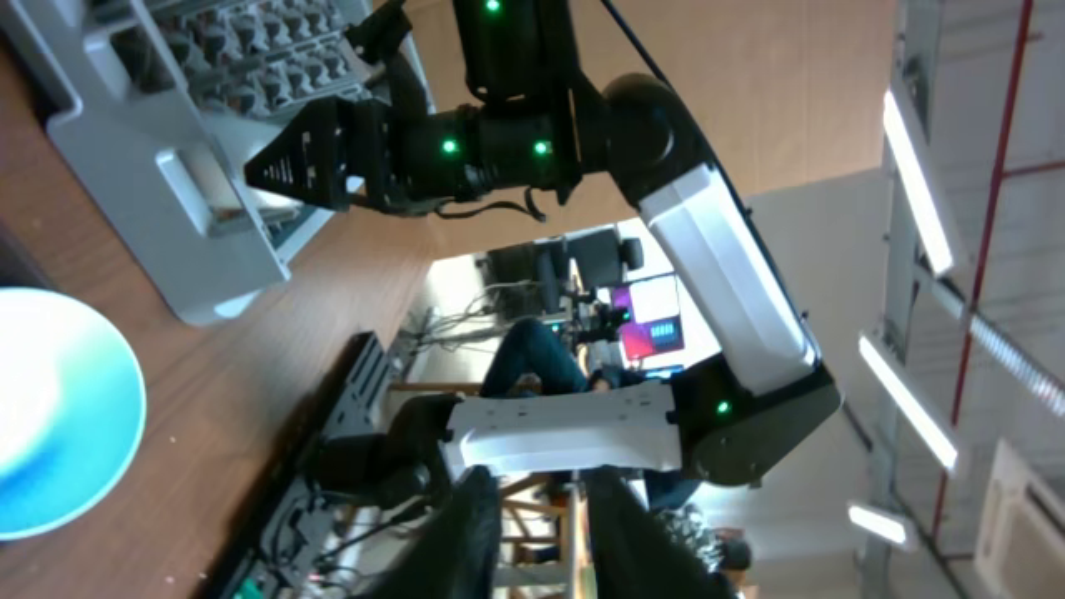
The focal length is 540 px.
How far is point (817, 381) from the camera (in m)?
0.39
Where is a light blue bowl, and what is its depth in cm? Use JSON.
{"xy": [72, 381], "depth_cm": 31.2}
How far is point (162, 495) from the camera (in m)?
0.37
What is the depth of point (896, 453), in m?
4.07
